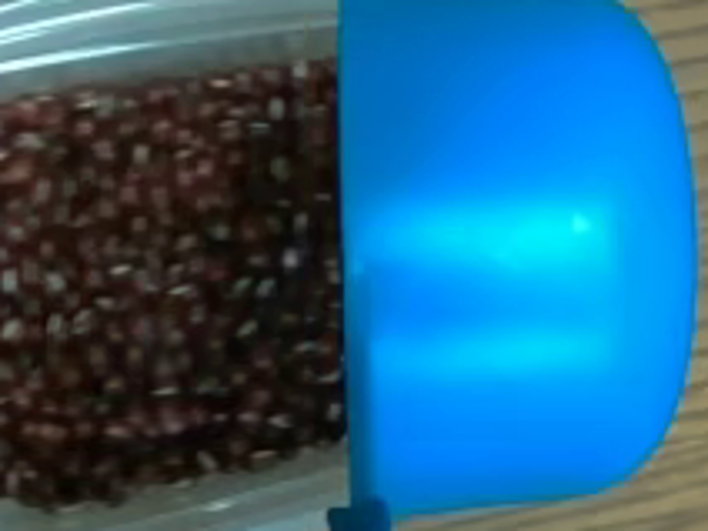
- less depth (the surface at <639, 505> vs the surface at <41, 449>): The surface at <41, 449>
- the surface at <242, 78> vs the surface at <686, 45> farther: The surface at <686, 45>
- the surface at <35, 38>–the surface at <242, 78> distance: 5.8 centimeters
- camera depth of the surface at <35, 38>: 21.5 centimeters
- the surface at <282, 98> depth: 26.2 centimeters
